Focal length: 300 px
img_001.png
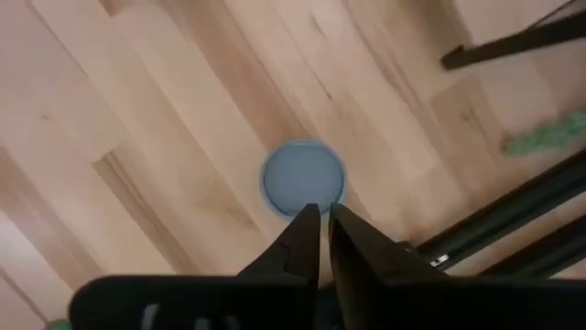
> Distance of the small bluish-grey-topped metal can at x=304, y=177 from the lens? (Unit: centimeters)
26.3cm
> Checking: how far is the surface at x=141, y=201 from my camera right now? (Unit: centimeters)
26.6cm
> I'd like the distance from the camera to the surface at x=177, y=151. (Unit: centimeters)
25.7cm
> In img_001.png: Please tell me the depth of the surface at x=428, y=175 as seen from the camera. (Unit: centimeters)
27.3cm
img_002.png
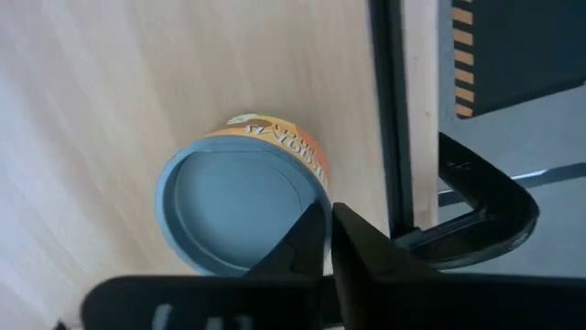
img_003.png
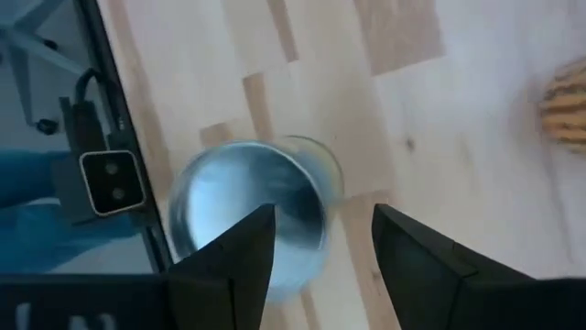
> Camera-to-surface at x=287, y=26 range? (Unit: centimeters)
18.7cm
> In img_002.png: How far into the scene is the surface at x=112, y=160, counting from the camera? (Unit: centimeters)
13.2cm
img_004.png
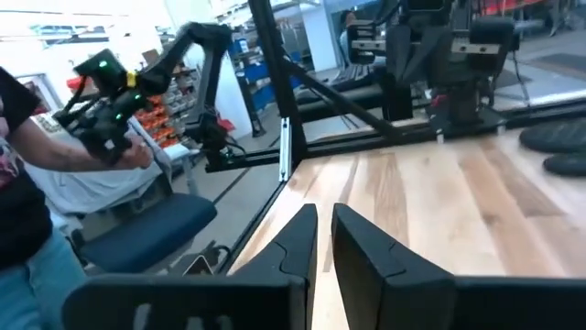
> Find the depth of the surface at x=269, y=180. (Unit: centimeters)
76.3cm
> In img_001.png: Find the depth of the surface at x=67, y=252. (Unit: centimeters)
27.5cm
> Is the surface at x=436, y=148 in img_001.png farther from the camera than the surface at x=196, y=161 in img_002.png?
yes
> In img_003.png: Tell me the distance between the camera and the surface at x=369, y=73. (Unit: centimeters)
18.2cm
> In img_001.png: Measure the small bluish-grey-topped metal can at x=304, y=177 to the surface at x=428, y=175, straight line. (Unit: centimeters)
11.5cm
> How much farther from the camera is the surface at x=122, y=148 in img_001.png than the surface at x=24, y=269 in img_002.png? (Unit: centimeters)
9.6cm
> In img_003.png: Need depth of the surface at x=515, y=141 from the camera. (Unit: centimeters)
17.2cm
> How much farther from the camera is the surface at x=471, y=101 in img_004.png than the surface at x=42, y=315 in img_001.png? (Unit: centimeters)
28.9cm
